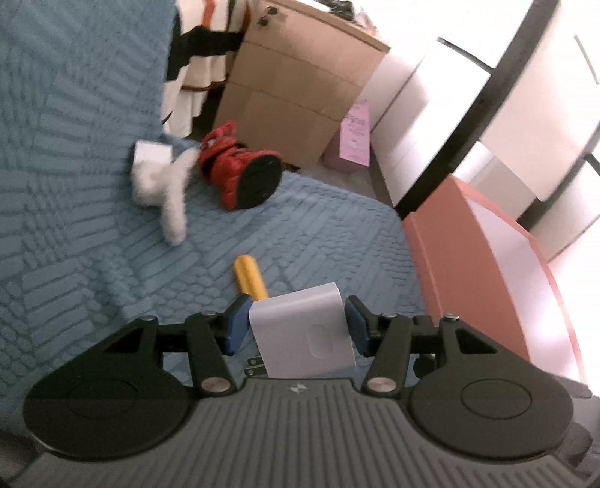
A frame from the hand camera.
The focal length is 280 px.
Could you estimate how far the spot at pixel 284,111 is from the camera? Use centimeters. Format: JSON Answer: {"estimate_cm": 86.7}
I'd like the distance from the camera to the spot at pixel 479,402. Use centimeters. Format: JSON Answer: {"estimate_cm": 4.6}
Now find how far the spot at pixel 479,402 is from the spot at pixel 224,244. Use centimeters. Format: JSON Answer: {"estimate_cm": 25.3}
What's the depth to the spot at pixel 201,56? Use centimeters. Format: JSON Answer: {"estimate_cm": 48.4}
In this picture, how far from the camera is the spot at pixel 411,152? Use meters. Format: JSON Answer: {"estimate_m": 1.061}
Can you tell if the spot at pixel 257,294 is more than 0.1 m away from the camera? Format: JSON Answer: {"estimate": true}
